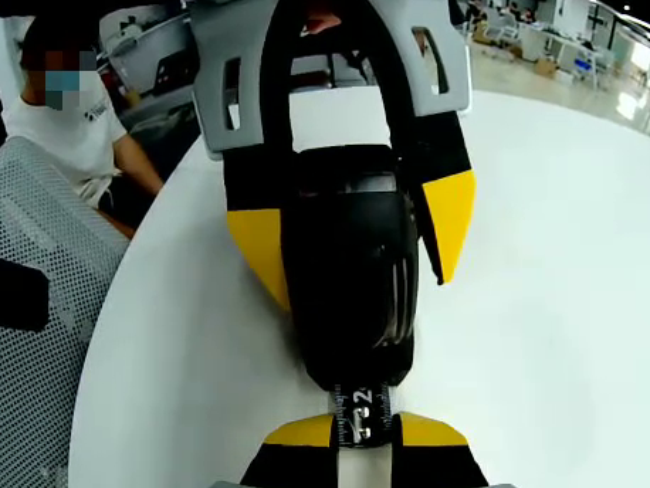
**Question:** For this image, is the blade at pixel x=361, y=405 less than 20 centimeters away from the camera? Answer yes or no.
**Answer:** Yes.

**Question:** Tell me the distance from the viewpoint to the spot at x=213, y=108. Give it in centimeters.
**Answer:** Approx. 9.7 centimeters.

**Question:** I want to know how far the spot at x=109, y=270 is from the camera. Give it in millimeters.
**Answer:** Approx. 221 millimeters.

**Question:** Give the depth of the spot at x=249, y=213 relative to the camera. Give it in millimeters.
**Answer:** Approx. 109 millimeters.

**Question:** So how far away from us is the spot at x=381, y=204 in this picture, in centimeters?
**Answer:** Approx. 8.9 centimeters.

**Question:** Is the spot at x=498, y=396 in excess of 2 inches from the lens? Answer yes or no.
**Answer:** Yes.

